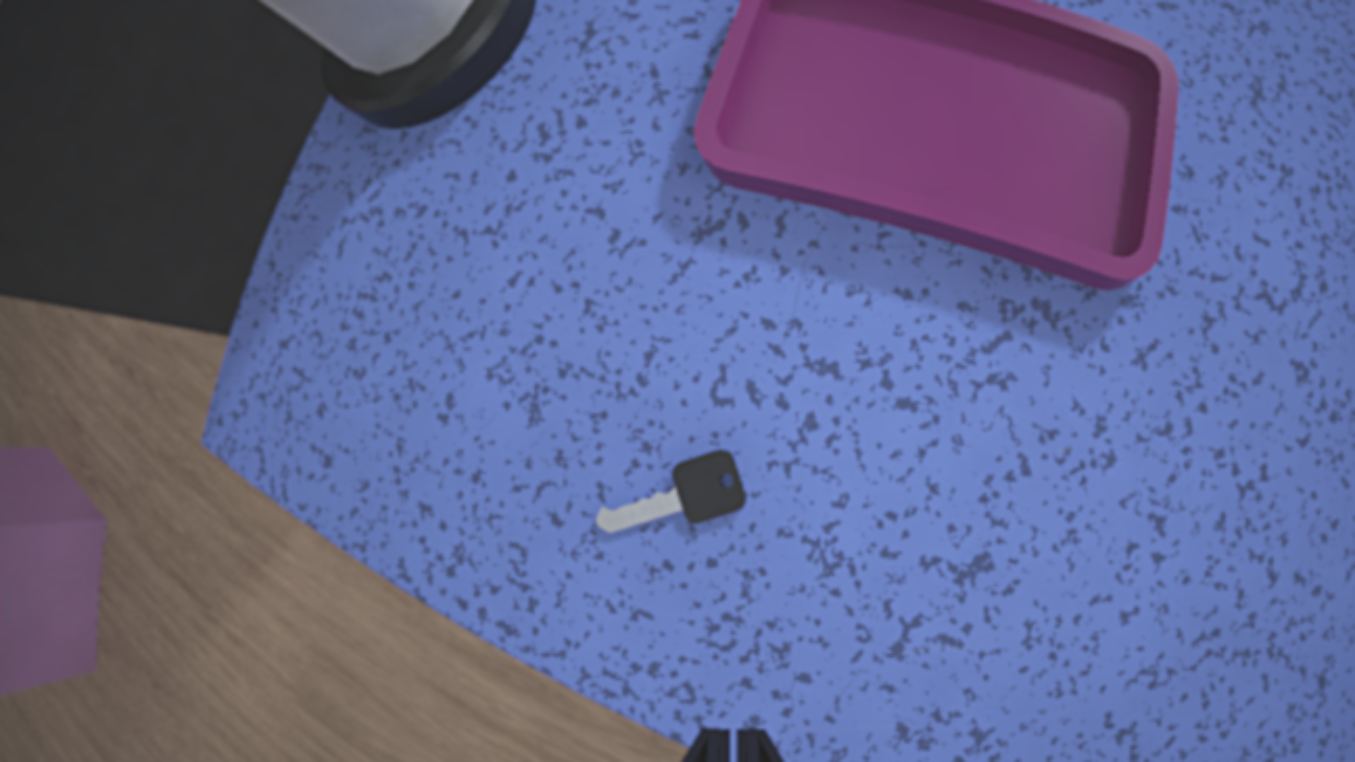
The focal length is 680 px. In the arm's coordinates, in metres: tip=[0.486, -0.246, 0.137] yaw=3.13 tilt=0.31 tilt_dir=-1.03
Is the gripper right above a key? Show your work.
Key: at (687, 493)
Where the gripper would land: (777, 636)
Error right in the picture ≈ -0.026 m
Error up in the picture ≈ 0.041 m
Picture right, in the arm's axes = (cos(yaw), sin(yaw)) = (cos(3.13), sin(3.13)) = (-1.000, 0.012)
Picture up, in the arm's axes = (-sin(yaw), cos(yaw)) = (-0.012, -1.000)
Move = error right × picture right + error up × picture up = -0.026 × (-1.000, 0.012) + 0.041 × (-0.012, -1.000) = (0.026, -0.041) m
New position = tip + move = (0.486, -0.246) + (0.026, -0.041) = (0.512, -0.287) m
Length of the move = √(0.026² + (-0.041)²) = 0.049 m
Lined up (within 0.02 m)? 0.049 ≥ 0.02, so no
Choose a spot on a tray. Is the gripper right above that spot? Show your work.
Tray: at (946, 113)
Where the gripper would land: (777, 636)
Error right in the picture ≈ 0.049 m
Error up in the picture ≈ 0.155 m
Picture right, in the arm's axes = (cos(yaw), sin(yaw)) = (cos(3.13), sin(3.13)) = (-1.000, 0.012)
Picture up, in the arm's axes = (-sin(yaw), cos(yaw)) = (-0.012, -1.000)
Move = error right × picture right + error up × picture up = 0.049 × (-1.000, 0.012) + 0.155 × (-0.012, -1.000) = (-0.051, -0.154) m
New position = tip + move = (0.486, -0.246) + (-0.051, -0.154) = (0.435, -0.400) m
Length of the move = √((-0.051)² + (-0.154)²) = 0.162 m
Lined up (within 0.02 m)? 0.162 ≥ 0.02, so no
